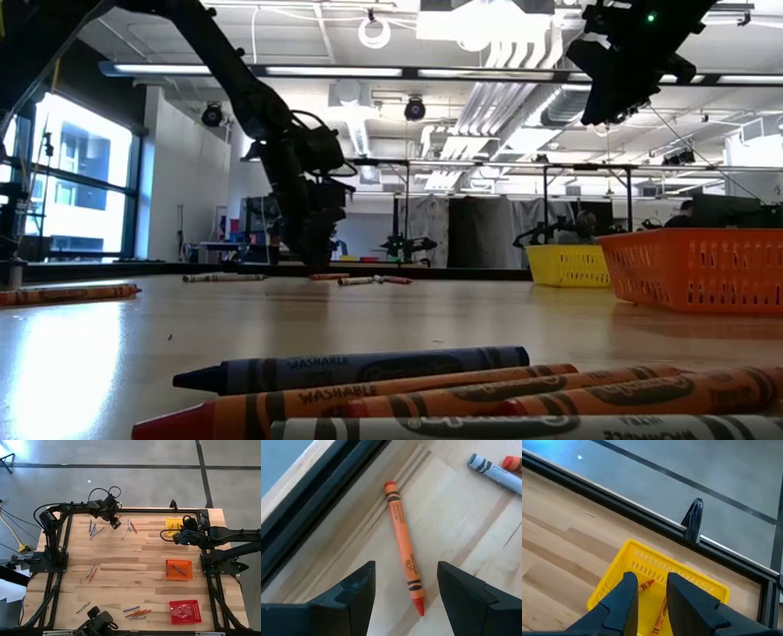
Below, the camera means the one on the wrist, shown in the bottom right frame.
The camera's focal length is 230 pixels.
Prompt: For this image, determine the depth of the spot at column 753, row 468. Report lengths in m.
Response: 2.284 meters

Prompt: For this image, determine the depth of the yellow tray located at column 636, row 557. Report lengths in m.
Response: 0.333 meters

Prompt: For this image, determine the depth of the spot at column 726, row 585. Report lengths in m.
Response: 0.386 meters

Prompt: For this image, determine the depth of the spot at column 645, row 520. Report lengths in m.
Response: 0.408 meters

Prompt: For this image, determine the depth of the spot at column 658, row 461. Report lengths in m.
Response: 2.010 meters

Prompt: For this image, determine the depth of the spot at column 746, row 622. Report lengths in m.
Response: 0.065 meters

